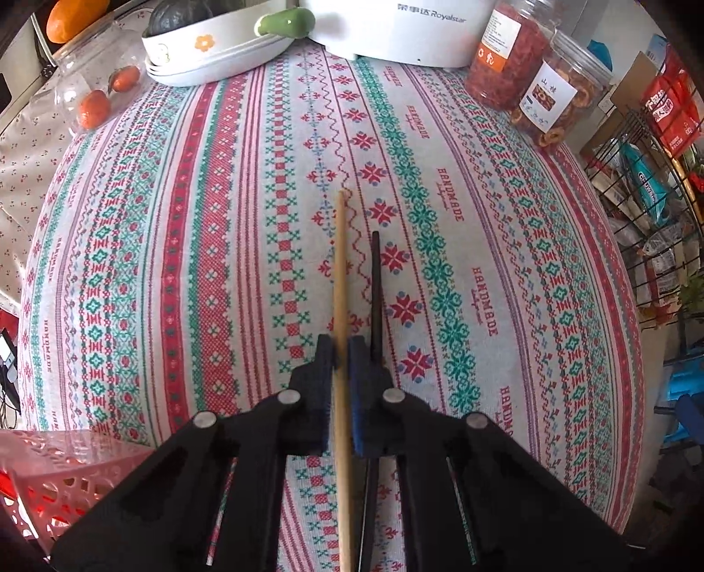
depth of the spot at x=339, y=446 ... 106 millimeters.
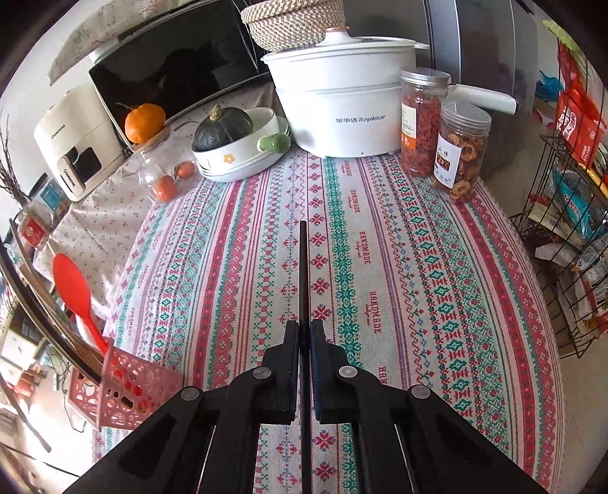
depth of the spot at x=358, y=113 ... 241 millimeters.
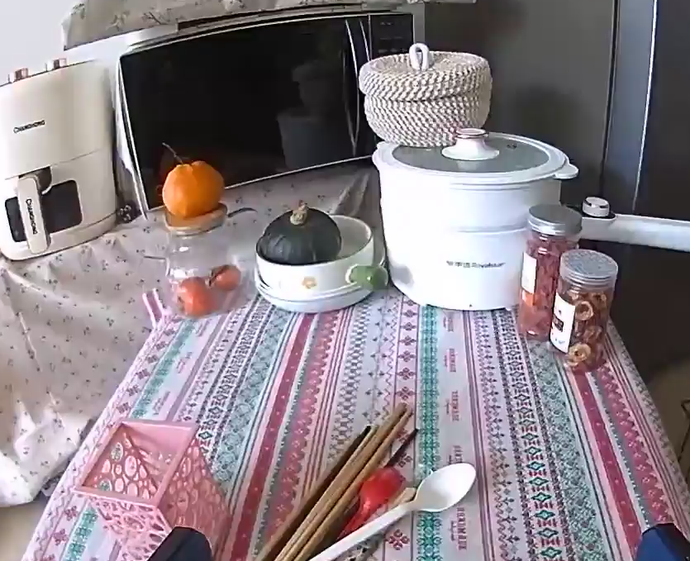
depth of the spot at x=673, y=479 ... 339 millimeters.
